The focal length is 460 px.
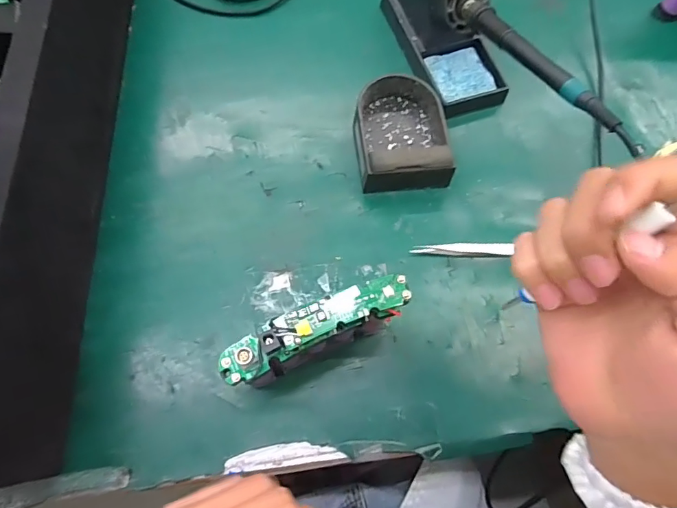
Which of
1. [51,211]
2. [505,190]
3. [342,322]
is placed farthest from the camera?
[505,190]

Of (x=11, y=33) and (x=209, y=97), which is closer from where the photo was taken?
(x=11, y=33)

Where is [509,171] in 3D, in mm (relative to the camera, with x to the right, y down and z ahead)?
(153, -74, 411)

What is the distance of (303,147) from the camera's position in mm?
406

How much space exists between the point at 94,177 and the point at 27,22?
11.2 cm

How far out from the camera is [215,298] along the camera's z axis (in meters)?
0.352

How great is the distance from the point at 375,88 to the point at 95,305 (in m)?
0.295

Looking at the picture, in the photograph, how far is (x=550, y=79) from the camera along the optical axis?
0.323 metres

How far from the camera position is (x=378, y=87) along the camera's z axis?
41.4cm

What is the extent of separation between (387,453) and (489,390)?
8.9cm

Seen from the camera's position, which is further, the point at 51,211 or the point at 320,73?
the point at 320,73

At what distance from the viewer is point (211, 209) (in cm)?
37.7

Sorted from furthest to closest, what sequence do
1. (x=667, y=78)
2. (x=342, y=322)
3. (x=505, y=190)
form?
(x=667, y=78), (x=505, y=190), (x=342, y=322)

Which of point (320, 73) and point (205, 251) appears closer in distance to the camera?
point (205, 251)

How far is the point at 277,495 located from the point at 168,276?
190 mm

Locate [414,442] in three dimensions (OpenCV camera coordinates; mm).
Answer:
(54, 135, 327)

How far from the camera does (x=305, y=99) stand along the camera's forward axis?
42.7cm

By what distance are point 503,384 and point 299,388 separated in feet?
0.501

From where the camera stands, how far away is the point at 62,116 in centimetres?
31.2

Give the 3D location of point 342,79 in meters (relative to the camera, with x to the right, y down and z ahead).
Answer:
(0.004, -0.165, 0.435)

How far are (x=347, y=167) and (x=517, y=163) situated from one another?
15.5 centimetres

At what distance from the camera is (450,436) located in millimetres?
330

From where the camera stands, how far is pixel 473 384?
0.345 meters
